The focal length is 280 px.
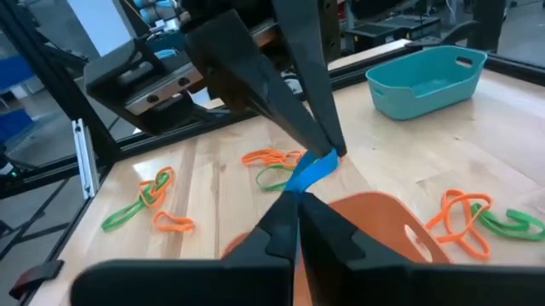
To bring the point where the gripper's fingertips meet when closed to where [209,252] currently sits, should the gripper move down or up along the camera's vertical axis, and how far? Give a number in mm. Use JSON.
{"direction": "down", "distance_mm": 92}

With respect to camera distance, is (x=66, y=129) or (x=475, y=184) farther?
(x=66, y=129)

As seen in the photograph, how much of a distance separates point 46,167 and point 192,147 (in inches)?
13.32

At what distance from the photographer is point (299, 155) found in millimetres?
409

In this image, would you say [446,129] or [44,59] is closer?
[446,129]

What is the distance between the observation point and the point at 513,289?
0.036 metres

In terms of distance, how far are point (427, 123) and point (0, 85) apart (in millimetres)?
4232

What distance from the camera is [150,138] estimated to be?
0.576 metres

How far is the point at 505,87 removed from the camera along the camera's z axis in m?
0.416

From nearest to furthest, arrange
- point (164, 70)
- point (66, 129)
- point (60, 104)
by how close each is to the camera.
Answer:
1. point (164, 70)
2. point (60, 104)
3. point (66, 129)

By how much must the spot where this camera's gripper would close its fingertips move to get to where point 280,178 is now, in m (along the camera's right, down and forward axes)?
(-0.001, 0.016, 0.272)

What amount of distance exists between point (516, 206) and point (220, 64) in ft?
0.964

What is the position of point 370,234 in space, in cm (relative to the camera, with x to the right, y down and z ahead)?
(8.8, 7.3, 25.0)

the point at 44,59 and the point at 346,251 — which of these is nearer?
the point at 346,251

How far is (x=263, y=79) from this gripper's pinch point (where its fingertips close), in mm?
55

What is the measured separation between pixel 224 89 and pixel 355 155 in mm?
274

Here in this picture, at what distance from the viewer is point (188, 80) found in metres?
0.154

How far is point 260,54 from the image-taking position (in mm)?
124

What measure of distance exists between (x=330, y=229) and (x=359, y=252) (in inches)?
0.52

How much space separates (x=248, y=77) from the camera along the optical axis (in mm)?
123

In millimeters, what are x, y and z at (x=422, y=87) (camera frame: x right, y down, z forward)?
(258, -116, 474)

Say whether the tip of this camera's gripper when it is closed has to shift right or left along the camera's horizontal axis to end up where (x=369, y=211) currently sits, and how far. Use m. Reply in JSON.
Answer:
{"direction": "right", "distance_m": 0.073}

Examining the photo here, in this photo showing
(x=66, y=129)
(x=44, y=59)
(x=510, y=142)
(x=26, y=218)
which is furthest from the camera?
(x=66, y=129)

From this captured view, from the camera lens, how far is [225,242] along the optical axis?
1.028 ft

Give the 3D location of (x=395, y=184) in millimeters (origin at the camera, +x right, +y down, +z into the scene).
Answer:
(140, 35, 316)

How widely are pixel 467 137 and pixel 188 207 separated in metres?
0.379

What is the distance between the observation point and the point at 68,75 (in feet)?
1.549
